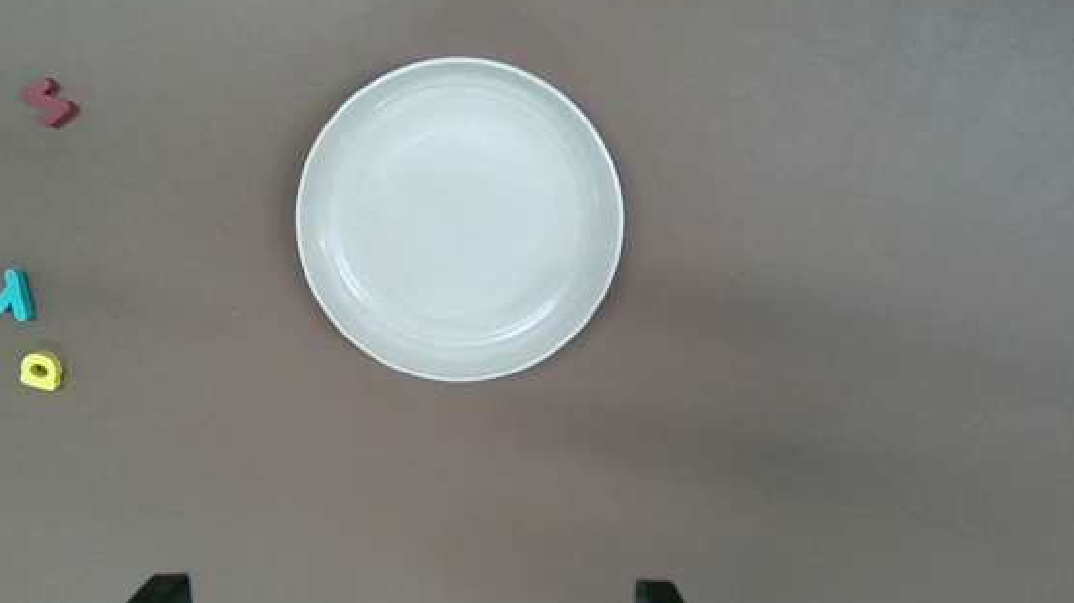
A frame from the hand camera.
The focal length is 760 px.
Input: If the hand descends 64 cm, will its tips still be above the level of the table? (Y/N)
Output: N
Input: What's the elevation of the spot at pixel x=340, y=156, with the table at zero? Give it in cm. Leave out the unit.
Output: 1.6
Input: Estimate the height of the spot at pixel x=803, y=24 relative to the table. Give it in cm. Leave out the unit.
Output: 0.0
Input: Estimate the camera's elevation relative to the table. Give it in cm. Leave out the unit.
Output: 47.8
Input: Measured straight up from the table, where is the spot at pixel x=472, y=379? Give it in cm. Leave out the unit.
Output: 2.1
